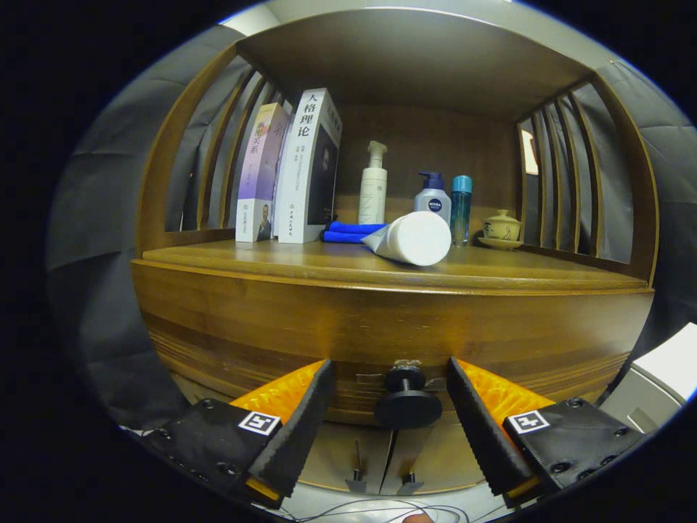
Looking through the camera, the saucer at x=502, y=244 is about 35 cm away.
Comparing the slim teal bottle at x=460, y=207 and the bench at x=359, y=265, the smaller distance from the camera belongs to the bench.
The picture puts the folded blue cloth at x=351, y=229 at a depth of 32 cm.
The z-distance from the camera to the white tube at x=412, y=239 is 14 cm.
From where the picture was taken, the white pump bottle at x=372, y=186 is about 37 cm away.
